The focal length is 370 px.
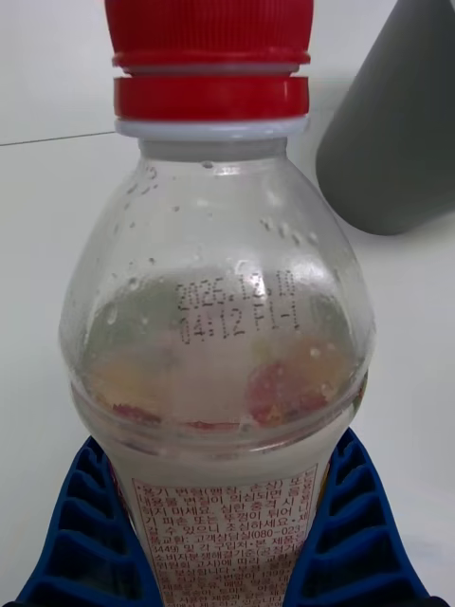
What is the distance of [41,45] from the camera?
0.394 metres

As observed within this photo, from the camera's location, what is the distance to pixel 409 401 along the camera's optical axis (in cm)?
40.6

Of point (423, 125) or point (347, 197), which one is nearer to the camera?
point (423, 125)

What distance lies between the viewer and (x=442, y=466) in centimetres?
40.1

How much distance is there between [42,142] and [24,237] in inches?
4.03

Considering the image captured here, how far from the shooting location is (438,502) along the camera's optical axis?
15.47 inches

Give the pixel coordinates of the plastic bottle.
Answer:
(217, 312)

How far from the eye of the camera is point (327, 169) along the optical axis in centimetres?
38.9

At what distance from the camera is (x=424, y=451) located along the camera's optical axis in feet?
1.311

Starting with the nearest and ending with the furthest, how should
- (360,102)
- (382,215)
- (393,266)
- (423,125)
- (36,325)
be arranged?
(423,125) < (360,102) < (36,325) < (382,215) < (393,266)

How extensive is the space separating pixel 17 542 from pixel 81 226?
287 millimetres

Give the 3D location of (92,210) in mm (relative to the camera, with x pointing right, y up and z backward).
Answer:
(-135, 96, -375)

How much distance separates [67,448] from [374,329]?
330mm

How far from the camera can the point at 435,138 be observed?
0.891 ft

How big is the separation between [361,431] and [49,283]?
349 mm

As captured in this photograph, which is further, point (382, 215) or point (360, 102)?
point (382, 215)

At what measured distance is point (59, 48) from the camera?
397mm

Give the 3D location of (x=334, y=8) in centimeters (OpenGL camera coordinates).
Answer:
(13.8, 37.9, -47.1)
